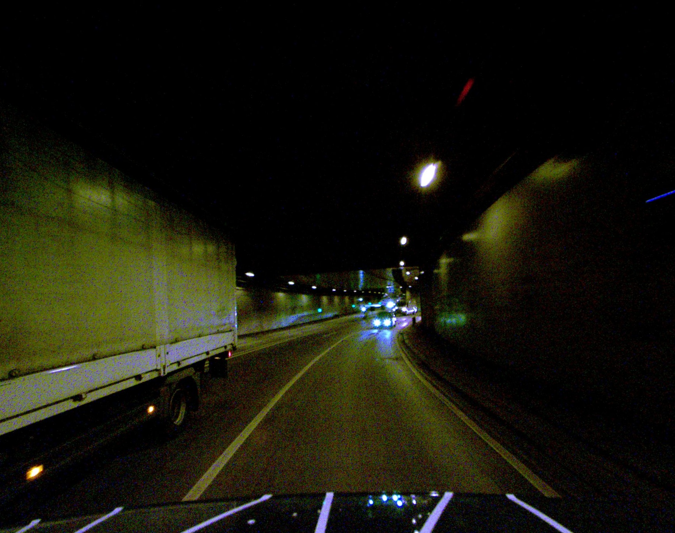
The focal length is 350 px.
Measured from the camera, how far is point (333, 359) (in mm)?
12781

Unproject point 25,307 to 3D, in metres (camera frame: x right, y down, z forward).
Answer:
(-2.01, 0.27, 2.22)

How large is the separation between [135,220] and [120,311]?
93 centimetres

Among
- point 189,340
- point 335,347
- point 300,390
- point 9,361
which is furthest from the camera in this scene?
point 335,347

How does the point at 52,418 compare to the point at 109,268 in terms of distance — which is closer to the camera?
the point at 52,418

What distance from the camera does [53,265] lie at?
248 centimetres

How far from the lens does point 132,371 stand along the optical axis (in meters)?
3.27

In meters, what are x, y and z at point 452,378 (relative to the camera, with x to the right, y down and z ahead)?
(2.77, 2.69, 8.13)

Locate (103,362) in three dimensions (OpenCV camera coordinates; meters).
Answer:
(-1.99, 0.82, 2.88)

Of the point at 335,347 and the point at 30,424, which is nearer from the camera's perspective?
the point at 30,424

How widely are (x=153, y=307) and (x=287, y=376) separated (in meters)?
6.15

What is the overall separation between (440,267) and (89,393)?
55.8 ft

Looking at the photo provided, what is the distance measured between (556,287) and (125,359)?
634 cm

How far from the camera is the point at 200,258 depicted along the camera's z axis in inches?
201

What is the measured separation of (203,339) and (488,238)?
7.53 metres

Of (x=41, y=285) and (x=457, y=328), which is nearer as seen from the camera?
(x=41, y=285)

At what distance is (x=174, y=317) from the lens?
13.3 feet

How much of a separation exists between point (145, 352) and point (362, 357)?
1022 centimetres

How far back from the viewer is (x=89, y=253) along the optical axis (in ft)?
9.43

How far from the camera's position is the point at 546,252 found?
6356 mm

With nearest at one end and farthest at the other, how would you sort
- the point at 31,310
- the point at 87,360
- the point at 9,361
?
the point at 9,361 < the point at 31,310 < the point at 87,360

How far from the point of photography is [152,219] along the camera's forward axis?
13.0 feet

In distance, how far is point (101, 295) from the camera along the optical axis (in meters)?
2.94
